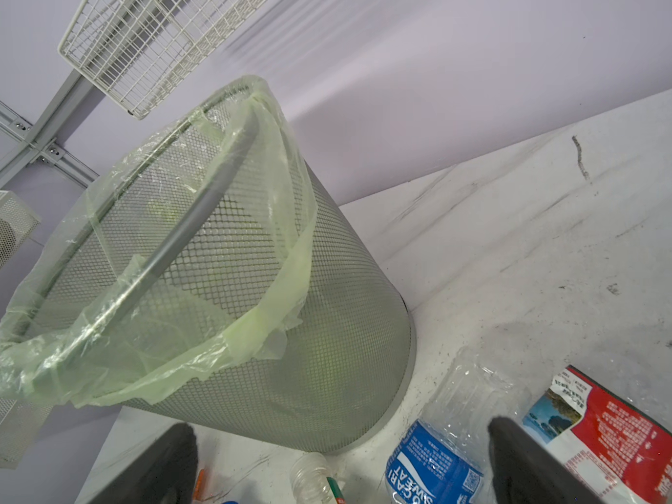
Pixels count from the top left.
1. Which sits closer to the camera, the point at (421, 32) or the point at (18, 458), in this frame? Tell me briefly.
The nearer one is the point at (421, 32).
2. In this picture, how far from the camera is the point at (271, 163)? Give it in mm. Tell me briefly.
That's 183mm.
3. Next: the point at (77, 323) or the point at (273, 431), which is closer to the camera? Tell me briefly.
The point at (77, 323) is closer to the camera.
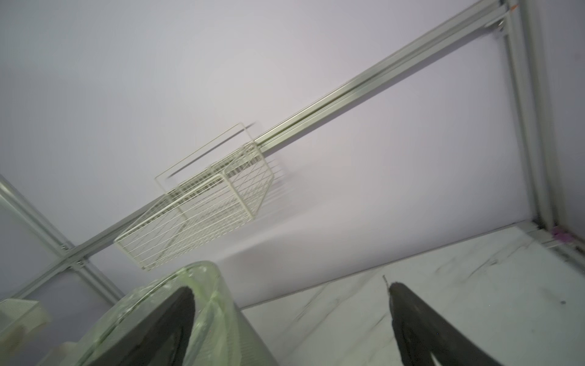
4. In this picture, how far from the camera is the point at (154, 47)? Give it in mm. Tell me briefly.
That's 390mm.
